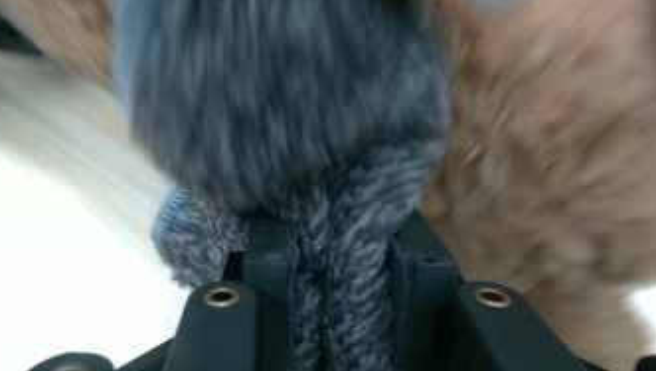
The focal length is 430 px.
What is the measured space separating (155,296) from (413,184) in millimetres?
123

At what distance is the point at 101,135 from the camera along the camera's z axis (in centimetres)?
18.9

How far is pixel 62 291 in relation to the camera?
16.1 cm

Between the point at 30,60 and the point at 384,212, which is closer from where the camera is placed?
the point at 384,212

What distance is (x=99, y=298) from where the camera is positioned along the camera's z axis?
16.1 cm

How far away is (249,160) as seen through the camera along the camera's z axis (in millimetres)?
82

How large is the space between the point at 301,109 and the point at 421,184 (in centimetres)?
2.9

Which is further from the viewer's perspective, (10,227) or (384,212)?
(10,227)

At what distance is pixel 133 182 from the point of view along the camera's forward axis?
182 millimetres

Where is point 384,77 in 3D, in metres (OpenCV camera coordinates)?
(0.010, -0.020, 0.082)

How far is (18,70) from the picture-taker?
0.199 m

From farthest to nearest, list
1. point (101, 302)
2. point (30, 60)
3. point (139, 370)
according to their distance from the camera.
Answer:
point (30, 60), point (101, 302), point (139, 370)

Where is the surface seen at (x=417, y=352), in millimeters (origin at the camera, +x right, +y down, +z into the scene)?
(16, 30, 78)

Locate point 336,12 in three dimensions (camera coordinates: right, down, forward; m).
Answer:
(0.001, -0.031, 0.079)

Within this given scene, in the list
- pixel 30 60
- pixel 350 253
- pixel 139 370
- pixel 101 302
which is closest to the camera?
pixel 139 370

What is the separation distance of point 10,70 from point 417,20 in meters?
0.209

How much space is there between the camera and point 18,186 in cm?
17.6

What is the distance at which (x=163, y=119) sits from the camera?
0.081m

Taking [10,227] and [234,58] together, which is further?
[10,227]

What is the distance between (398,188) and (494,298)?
2.7 centimetres

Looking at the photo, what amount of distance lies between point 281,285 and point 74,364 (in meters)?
0.034

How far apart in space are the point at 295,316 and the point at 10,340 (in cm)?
13.8

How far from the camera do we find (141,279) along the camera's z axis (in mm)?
166
